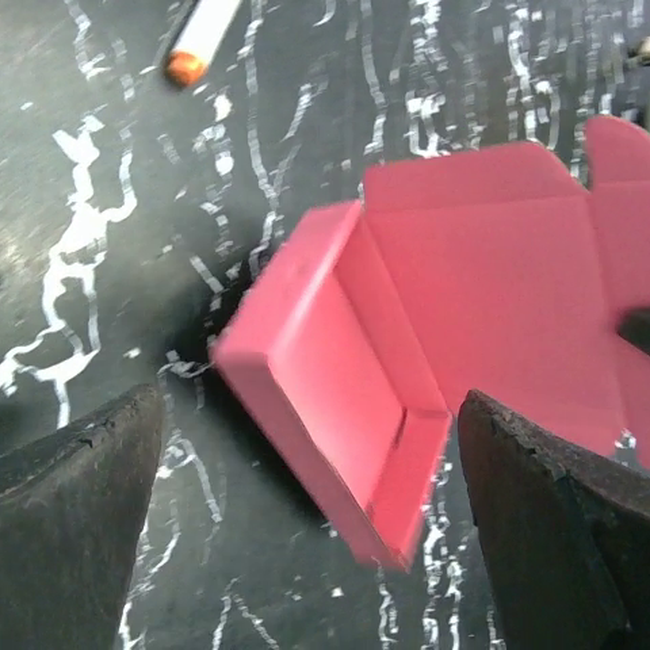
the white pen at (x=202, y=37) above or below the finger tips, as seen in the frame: above
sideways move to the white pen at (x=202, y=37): 39 mm left
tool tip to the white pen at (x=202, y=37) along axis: 135 mm
